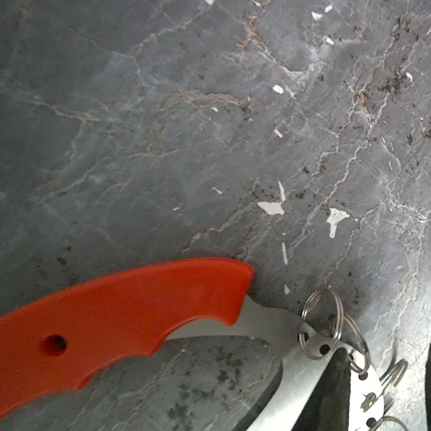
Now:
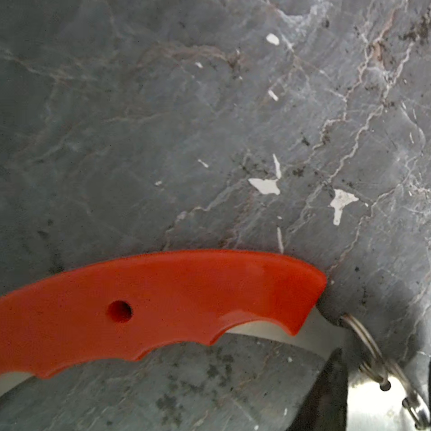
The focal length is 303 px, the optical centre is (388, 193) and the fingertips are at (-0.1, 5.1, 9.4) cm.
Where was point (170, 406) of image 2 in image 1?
[181, 415]
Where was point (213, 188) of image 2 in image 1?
[226, 211]
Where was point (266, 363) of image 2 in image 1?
[272, 363]
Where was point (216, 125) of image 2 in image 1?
[229, 158]
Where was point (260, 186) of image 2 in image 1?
[267, 208]
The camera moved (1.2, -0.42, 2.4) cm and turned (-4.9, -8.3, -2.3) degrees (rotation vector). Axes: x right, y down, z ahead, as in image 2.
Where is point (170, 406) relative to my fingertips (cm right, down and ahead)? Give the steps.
Match in image 1: (181, 415)
Lens distortion: small
Corrected for the turn = (181, 415) rotated by (4.9, 8.3, 2.3) degrees = (242, 356)
Shift in x = 242 - 170 = 72 px
Pixels from centre = 242 - 388 = -146 px
Depth = (focal length * move right - pixels from centre * move ahead) / shift = (303 * 1.2 - (-146) * 2.4) / 72 = (363.6 - (-350.4)) / 72 = 714 / 72 = 9.9 cm
Right of the camera: about -7.2 cm
Down from the camera: about 6.6 cm
Offset = (right, down, depth) - fingertips = (-7.2, 6.6, 9.9) - (-0.1, 5.1, 9.4) = (-7.1, 1.5, 0.5) cm
Between the fingers? no
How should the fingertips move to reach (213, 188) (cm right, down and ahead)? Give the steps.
Match in image 1: (226, 211)
Lens distortion: small
Corrected for the turn = (226, 211) rotated by (4.9, 8.3, 2.3) degrees = (279, 179)
Shift in x = 279 - 213 = 66 px
Pixels from centre = 279 - 388 = -109 px
Depth = (focal length * move right - pixels from centre * move ahead) / shift = (303 * 1.2 - (-109) * 2.4) / 66 = (363.6 - (-261.6)) / 66 = 625.2 / 66 = 9.5 cm
Right of the camera = (x - centre x) * depth / focal length = (213 - 388) * 9.5 / 303 = -5.5 cm
Down from the camera = (y - centre y) * depth / focal length = (188 - 193) * 9.5 / 303 = -0.2 cm
Offset = (right, down, depth) - fingertips = (-5.5, -0.2, 9.5) - (-0.1, 5.1, 9.4) = (-5.4, -5.3, 0.1) cm
Between the fingers? no
